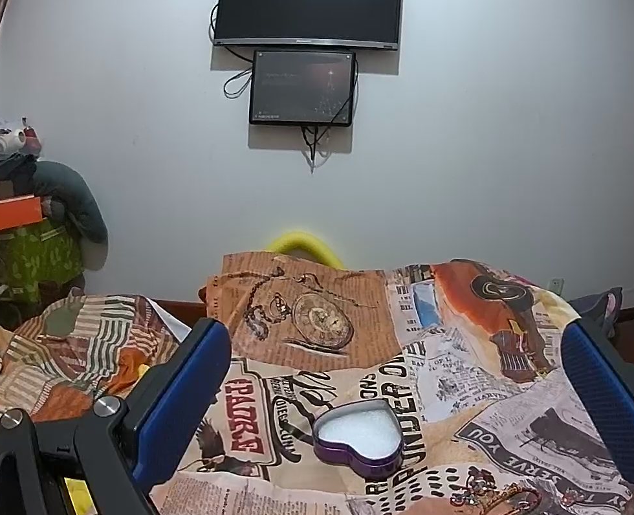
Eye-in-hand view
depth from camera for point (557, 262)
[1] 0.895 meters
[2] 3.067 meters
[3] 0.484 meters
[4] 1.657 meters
4
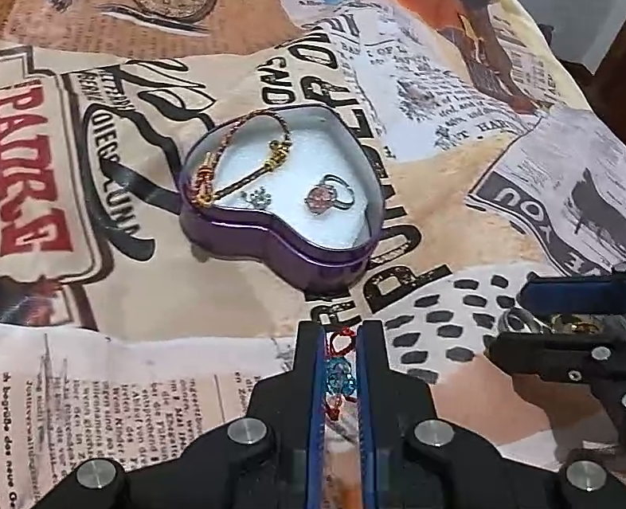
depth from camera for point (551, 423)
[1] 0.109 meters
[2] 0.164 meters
2
